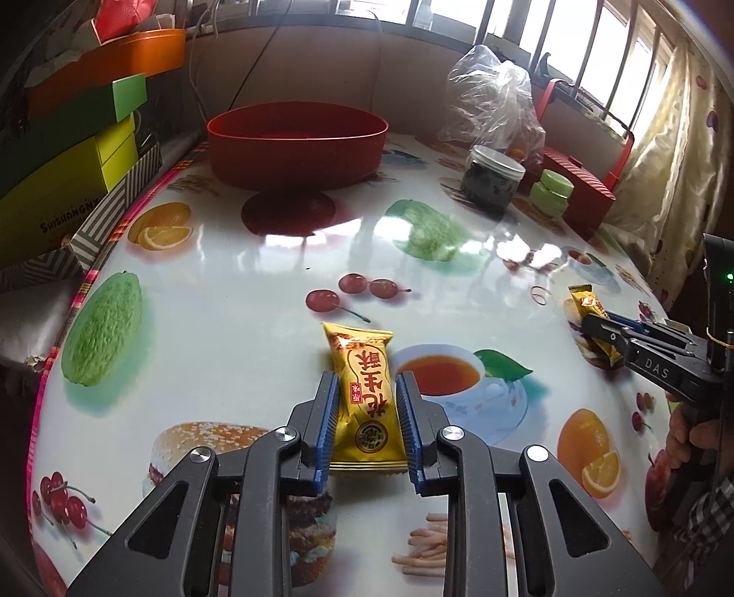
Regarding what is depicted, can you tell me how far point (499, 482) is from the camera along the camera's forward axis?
0.063 m

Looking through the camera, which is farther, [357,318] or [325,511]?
[357,318]

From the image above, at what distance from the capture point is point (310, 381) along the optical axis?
0.454 ft

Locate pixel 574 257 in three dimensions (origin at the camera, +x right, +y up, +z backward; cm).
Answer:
(26.2, 6.3, -27.7)

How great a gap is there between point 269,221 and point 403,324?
13.7 centimetres

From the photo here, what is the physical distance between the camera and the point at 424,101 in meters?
0.407

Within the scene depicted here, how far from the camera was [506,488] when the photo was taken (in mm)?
63

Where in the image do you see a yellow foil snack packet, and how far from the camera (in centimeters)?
(366, 395), 10.8 centimeters

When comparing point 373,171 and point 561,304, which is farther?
point 373,171

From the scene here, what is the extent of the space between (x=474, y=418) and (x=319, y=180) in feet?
0.765

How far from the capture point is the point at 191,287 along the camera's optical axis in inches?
6.28

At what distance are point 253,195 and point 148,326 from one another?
0.513 feet

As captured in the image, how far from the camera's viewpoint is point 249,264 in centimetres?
18.1

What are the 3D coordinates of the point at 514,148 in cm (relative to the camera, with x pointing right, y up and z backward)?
(23.0, 24.5, -33.6)

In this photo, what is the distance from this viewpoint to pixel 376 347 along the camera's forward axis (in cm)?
12.8

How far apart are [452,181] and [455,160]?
3.95 inches

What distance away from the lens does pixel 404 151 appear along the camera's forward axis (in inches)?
14.69

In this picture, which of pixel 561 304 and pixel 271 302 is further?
pixel 561 304
